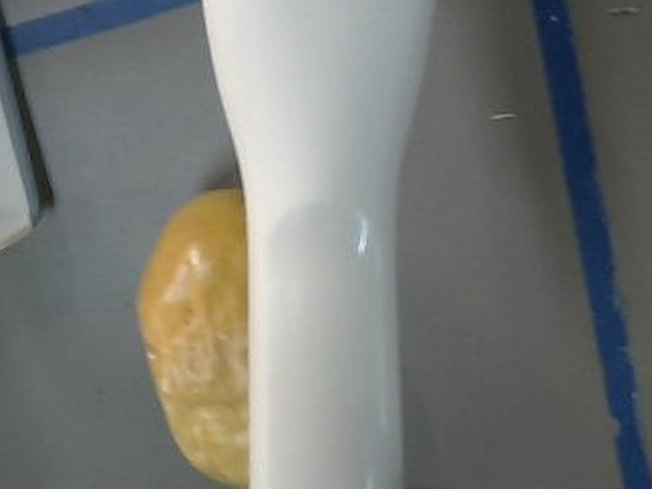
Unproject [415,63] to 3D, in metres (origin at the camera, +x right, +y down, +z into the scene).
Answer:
(0.015, -0.030, 0.154)

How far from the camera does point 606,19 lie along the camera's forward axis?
0.930 ft

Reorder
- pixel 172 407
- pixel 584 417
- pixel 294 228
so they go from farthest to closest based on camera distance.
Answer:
pixel 584 417
pixel 172 407
pixel 294 228

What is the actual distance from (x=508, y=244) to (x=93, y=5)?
0.502ft

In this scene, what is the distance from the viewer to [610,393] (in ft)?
1.04

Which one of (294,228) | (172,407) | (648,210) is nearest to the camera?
(294,228)

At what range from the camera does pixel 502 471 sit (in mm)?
328

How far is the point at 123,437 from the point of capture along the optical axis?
33.4 cm

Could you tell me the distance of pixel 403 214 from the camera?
30.4cm

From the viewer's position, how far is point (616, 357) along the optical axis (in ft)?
1.03

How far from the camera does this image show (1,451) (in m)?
0.34

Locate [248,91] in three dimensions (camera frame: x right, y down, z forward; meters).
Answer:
(-0.013, -0.025, 0.150)

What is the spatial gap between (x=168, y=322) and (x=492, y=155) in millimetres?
114

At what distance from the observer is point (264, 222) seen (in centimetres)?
14.9

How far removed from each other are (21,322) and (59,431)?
0.141 feet

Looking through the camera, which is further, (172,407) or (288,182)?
(172,407)

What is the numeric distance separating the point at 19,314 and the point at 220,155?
0.09m

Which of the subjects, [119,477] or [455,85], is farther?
[119,477]

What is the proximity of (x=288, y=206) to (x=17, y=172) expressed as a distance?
7.36 inches

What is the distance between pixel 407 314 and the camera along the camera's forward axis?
31.4 centimetres

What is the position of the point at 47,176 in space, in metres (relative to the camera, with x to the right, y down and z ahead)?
(-0.094, -0.023, 0.309)

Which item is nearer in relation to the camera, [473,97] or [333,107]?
[333,107]

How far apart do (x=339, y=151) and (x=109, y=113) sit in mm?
173
